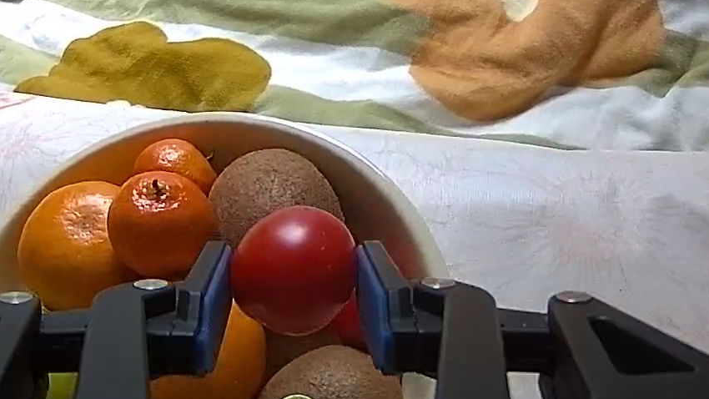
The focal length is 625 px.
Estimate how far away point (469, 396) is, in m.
0.065
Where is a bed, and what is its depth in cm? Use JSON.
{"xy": [585, 34], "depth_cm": 50.6}
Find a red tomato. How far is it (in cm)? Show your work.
Location: (293, 269)
Edges: (290, 206), (298, 337)
Span in pixels = √((298 - 290)² + (337 - 206)²) = 131 px
Real span ≈ 3.0 cm
Depth = focal length × real span / span in pixels = 625 × 3.0 / 131 = 14.3 cm
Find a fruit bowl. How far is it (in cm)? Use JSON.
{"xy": [414, 219], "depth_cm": 21.6}
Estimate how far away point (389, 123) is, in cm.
50.0
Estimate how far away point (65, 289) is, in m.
0.212
